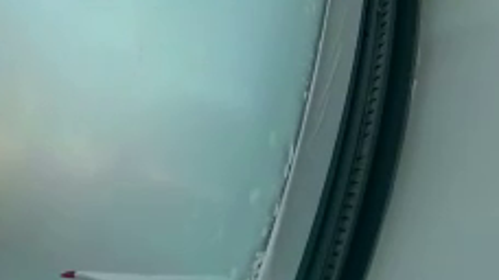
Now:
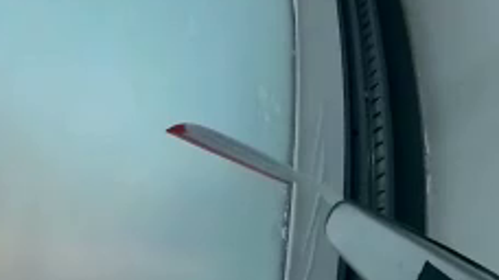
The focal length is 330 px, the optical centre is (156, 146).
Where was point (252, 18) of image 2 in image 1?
out of view
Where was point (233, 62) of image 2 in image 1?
out of view
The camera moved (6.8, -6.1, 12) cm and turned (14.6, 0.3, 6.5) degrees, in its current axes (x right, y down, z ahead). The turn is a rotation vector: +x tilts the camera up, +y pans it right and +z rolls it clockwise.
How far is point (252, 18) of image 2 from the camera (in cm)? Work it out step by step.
In image 1: out of view, so can't triangulate
Depth: about 28.1 cm
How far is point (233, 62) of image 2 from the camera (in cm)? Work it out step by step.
In image 1: out of view, so can't triangulate
Depth: about 24.8 cm
